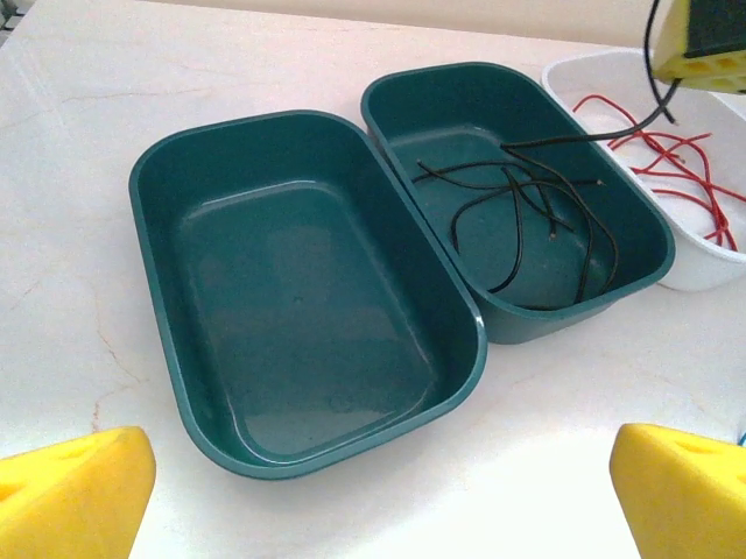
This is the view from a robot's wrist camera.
From this vantage point, how far off is the white tray @ (699, 274)?
13.1 inches
How far do the fingertips need to slide left or right to match up with the white tray @ (699, 274)?
Right 9.3 inches
